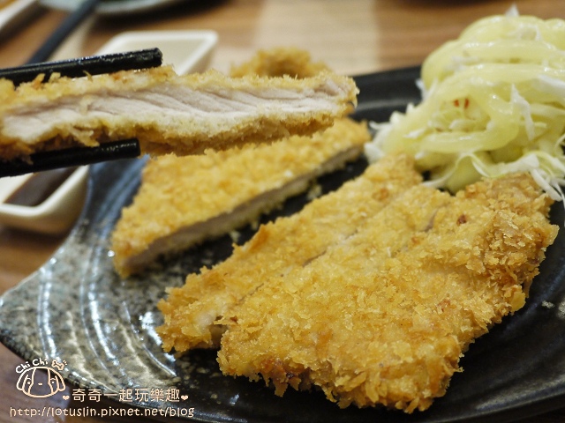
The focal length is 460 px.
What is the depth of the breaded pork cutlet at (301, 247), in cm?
19.7
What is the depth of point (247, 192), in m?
0.233
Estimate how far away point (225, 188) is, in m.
0.233
